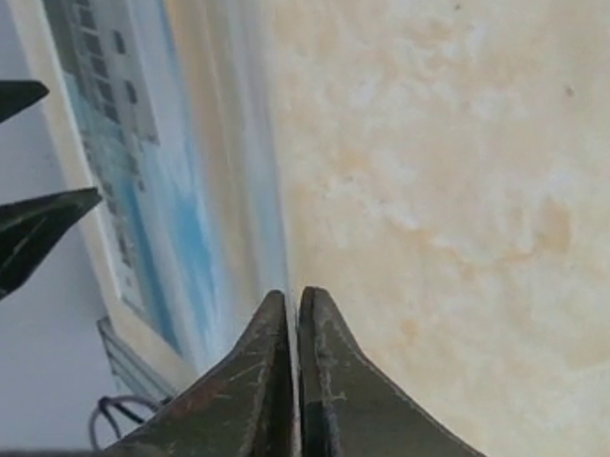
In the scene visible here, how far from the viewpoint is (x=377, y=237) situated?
0.335 m

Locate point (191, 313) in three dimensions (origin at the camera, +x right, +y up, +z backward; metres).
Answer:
(-0.087, -0.065, -0.596)

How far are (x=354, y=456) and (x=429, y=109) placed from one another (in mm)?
214

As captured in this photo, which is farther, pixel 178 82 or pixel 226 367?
pixel 178 82

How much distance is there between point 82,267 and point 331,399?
2.870 ft

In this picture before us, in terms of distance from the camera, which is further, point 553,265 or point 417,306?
point 417,306

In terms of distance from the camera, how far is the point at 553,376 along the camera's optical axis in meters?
0.269

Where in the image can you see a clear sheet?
[214,32]

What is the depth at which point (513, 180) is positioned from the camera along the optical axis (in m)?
0.250

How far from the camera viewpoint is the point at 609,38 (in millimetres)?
199

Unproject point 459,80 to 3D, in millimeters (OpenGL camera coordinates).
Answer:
(52, 50, -255)

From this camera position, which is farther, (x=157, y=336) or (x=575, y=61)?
(x=157, y=336)

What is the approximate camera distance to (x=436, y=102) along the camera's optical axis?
0.269 metres

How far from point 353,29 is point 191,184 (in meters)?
0.227

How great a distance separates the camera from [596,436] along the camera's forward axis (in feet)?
0.860

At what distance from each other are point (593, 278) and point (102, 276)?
2.225ft

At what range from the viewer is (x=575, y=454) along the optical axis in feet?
0.902

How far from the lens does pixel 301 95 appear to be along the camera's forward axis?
13.62 inches
